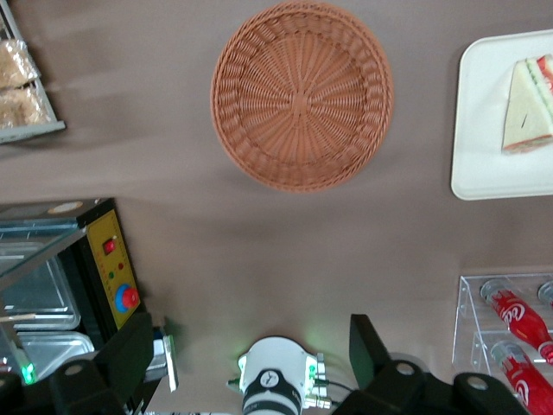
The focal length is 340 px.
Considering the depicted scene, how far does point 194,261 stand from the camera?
729 mm

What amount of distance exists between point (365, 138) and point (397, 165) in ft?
0.31

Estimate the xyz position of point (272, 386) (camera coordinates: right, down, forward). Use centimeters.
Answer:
(-1.2, 34.1, 65.0)

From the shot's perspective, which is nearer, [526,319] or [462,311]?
[526,319]

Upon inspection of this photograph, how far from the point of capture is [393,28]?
1.749 ft

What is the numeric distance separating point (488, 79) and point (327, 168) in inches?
11.68

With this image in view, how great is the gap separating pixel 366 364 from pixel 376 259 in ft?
1.93

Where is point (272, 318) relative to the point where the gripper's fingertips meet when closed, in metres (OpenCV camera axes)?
(-0.002, 0.190, 0.598)

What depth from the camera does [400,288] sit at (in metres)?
0.70

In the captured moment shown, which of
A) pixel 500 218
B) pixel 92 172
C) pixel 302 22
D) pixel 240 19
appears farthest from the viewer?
pixel 92 172

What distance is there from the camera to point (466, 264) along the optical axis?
2.180 ft

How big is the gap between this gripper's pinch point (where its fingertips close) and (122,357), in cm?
6.2

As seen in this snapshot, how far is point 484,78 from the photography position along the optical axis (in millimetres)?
544

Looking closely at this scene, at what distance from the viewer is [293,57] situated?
1.806ft

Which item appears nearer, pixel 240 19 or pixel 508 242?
pixel 240 19

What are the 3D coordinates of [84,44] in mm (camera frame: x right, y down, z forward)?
(-346, -298, 592)

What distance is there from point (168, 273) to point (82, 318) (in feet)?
0.60

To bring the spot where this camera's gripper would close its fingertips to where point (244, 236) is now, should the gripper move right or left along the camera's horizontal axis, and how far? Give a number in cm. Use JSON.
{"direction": "left", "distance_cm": 5.8}

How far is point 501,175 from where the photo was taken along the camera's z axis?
59.5 centimetres

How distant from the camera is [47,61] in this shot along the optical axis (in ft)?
2.00

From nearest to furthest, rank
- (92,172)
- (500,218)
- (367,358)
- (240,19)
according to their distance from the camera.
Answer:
1. (367,358)
2. (240,19)
3. (500,218)
4. (92,172)

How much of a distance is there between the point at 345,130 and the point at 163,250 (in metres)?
0.45

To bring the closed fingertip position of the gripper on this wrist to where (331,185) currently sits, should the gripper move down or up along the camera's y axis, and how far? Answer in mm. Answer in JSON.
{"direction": "up", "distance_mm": 98}

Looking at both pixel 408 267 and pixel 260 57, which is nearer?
pixel 260 57

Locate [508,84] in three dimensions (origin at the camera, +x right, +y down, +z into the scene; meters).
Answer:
(0.375, -0.209, 0.544)

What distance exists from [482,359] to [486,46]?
2.055 ft

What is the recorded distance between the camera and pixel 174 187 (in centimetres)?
67.1
